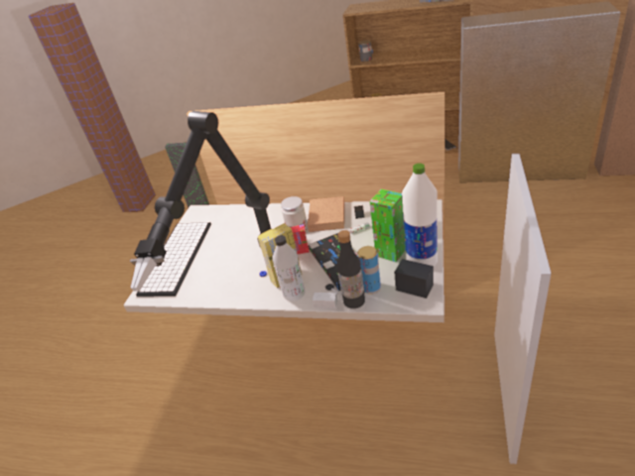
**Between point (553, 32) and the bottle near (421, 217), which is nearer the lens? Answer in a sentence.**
From the camera's viewpoint, the closer of the bottle near (421, 217) and point (553, 32) is the bottle near (421, 217).

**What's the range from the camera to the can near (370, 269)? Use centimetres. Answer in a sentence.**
The can near (370, 269) lies at roughly 127 centimetres from the camera.

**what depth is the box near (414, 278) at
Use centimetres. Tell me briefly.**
The box near (414, 278) is at a depth of 126 centimetres.

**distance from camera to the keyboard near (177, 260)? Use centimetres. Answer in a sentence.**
The z-distance from the camera to the keyboard near (177, 260) is 156 centimetres.

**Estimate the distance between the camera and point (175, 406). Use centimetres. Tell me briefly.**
Point (175, 406) is at a depth of 196 centimetres.

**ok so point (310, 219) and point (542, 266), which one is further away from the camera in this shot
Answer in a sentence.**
Of point (310, 219) and point (542, 266), the one sitting further away is point (310, 219).

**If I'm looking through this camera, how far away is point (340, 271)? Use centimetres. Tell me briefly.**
The camera is separated from point (340, 271) by 123 centimetres.

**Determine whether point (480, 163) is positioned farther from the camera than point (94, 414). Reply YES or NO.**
YES.

